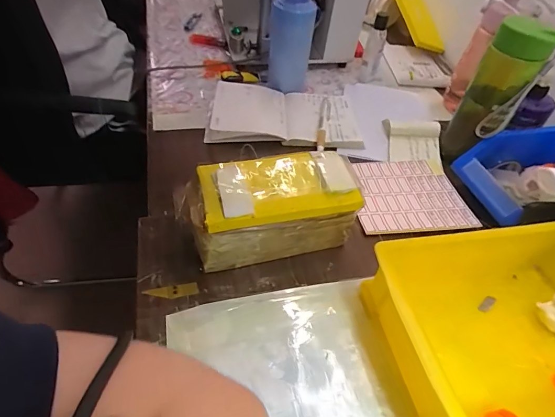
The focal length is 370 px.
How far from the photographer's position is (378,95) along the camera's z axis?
2.180 ft

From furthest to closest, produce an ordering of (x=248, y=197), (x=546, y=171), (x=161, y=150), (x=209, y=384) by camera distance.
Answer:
(x=161, y=150)
(x=546, y=171)
(x=248, y=197)
(x=209, y=384)

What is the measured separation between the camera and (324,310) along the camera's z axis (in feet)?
1.227

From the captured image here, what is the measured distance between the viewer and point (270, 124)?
552mm

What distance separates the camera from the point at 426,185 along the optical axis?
512mm

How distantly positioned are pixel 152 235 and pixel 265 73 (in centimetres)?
42.7

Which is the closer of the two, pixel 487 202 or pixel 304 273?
pixel 304 273

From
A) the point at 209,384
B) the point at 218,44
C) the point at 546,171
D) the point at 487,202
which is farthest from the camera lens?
the point at 218,44

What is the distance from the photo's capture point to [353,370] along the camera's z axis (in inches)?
13.25

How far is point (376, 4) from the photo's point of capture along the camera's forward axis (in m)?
0.854

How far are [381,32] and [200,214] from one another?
52.4 centimetres

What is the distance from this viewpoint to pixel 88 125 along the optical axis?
30.83 inches

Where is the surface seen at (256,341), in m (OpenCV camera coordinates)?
(-0.020, 0.124, 0.345)

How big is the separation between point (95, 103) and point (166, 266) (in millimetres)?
482

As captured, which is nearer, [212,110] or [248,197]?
[248,197]

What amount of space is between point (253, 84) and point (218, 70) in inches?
3.61

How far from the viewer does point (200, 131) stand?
0.577 metres

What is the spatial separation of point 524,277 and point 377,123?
0.308 m

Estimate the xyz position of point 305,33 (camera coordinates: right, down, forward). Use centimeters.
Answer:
(4.5, -28.1, 59.1)

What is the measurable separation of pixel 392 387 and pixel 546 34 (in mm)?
424

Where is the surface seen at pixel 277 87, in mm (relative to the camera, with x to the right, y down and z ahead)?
(0, -227, 688)

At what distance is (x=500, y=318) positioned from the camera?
38.8 cm

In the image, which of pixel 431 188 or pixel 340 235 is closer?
pixel 340 235
